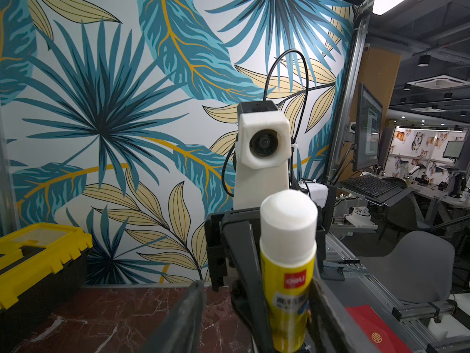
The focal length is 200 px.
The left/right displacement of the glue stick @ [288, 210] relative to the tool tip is 0.5 inches right.
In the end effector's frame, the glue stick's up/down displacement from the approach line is 1.6 inches up.
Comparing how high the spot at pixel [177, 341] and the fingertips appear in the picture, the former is lower.
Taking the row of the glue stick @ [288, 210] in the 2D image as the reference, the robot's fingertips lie below it.
